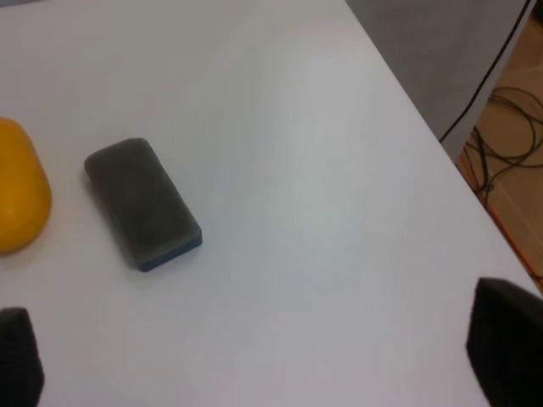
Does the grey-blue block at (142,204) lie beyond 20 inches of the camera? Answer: no
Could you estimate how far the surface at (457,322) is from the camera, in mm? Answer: 331 millimetres or so.
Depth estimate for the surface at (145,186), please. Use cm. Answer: It's roughly 35.5 centimetres from the lens.
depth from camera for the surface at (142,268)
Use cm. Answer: I'd estimate 32.7 centimetres.
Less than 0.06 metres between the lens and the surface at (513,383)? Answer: no
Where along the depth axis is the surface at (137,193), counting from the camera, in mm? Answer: That's 352 millimetres.
